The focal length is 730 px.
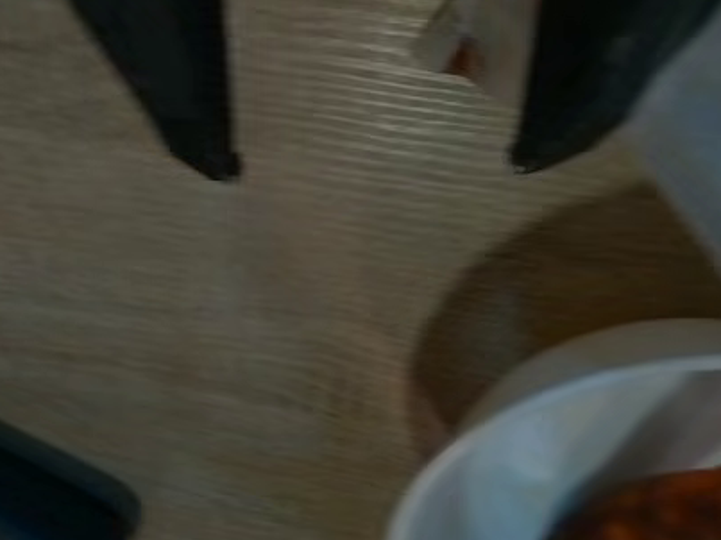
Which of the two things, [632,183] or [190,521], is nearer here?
[632,183]

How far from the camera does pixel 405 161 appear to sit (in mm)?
188

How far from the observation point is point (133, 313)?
0.731ft

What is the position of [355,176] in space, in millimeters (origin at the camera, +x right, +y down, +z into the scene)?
(-2, -25, 193)

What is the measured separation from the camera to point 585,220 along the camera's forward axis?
189mm

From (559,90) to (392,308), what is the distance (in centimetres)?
12.7

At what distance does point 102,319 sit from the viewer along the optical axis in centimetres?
22.5

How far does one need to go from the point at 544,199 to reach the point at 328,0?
73 mm

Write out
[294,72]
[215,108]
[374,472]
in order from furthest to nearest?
[374,472]
[294,72]
[215,108]

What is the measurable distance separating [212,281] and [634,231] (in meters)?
0.117

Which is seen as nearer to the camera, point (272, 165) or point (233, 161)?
point (233, 161)

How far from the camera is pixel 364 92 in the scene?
0.179m

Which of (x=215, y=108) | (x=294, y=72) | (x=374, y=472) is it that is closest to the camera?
(x=215, y=108)

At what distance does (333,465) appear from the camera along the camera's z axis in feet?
0.808

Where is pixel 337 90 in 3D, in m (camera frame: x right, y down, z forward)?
(-0.006, -0.045, 0.180)

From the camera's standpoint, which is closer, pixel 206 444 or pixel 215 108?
pixel 215 108

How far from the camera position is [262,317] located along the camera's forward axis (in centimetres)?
21.9

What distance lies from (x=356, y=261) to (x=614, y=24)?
135 mm

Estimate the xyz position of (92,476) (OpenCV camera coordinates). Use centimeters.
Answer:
(-9.8, 7.6, 26.5)

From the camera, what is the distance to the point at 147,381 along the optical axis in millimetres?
237

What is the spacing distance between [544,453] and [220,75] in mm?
170

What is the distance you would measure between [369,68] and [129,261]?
0.093m

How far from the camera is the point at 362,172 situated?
19.2cm
